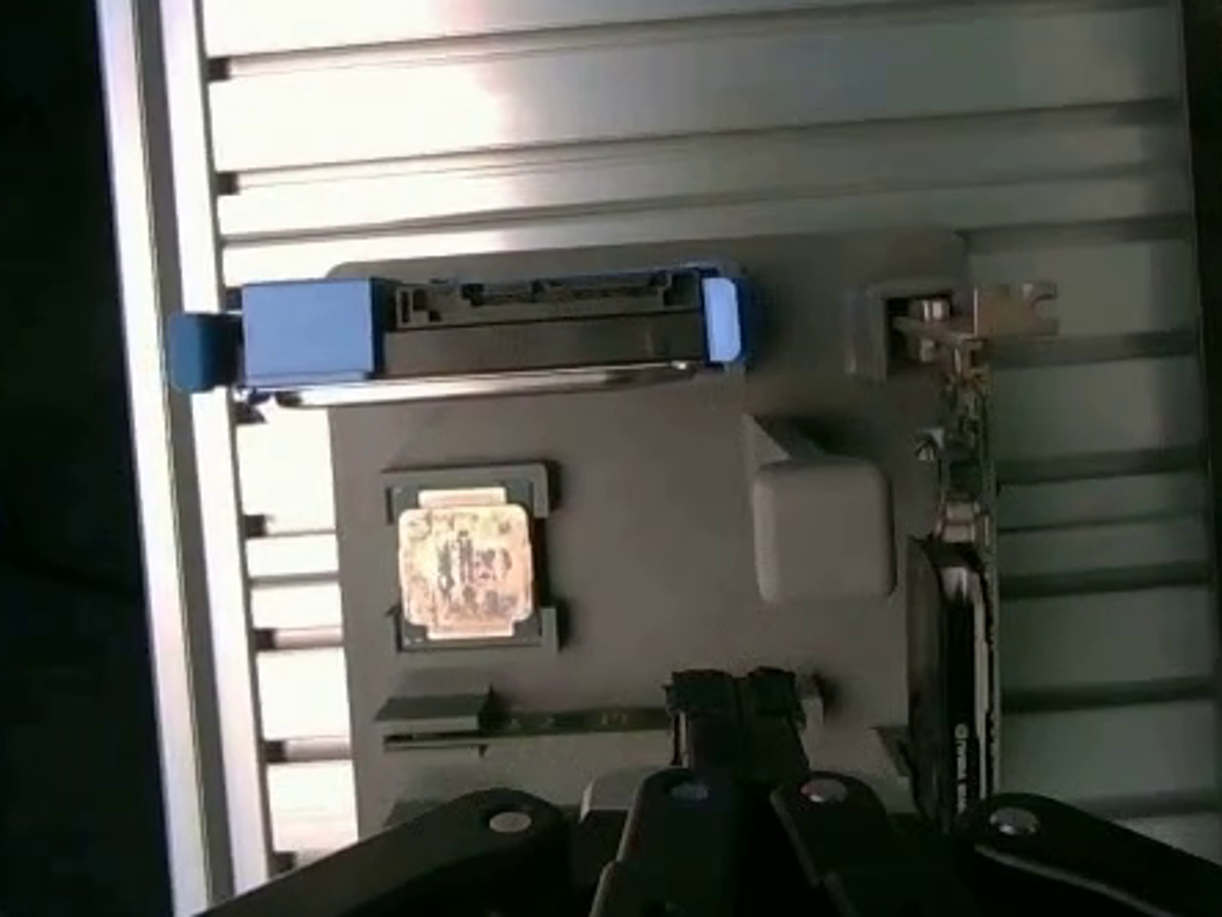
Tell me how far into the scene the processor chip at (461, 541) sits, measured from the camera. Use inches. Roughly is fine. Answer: approximately 14 inches
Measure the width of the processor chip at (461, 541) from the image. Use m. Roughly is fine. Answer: approximately 0.04 metres
